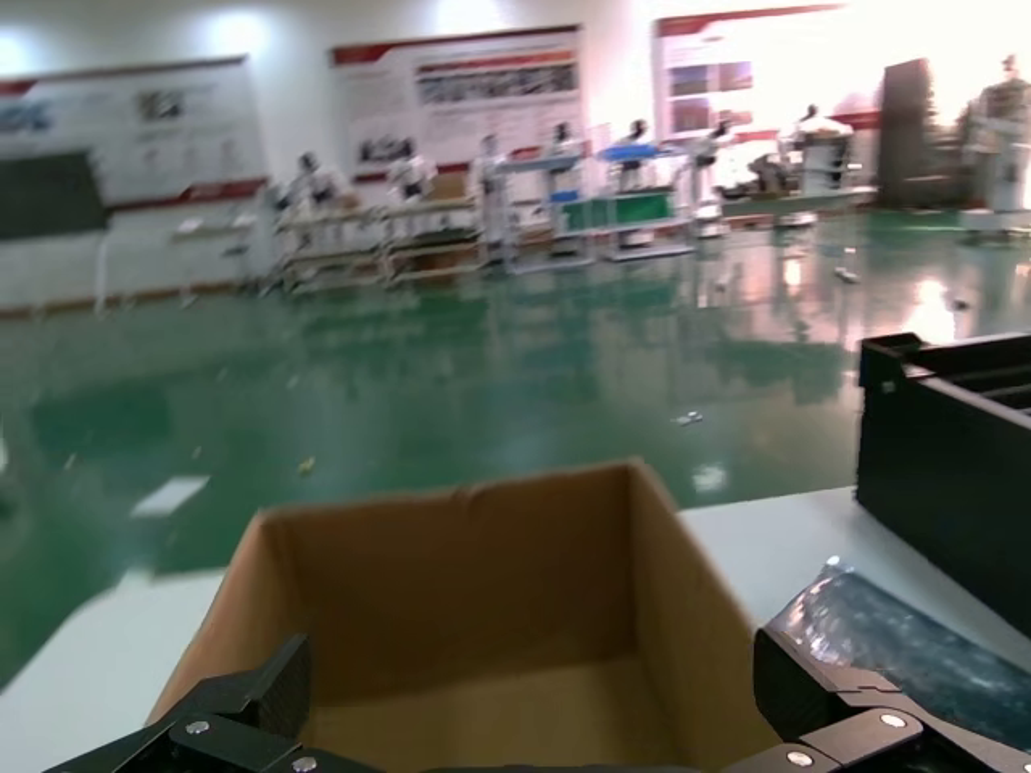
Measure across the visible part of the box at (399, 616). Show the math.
True size ~ 26.0 cm
Endpoints: (207, 616), (748, 616)
Size in pixels = 748 - 207 = 541 px
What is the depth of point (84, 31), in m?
6.08
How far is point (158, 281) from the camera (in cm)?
663.5
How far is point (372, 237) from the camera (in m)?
6.60
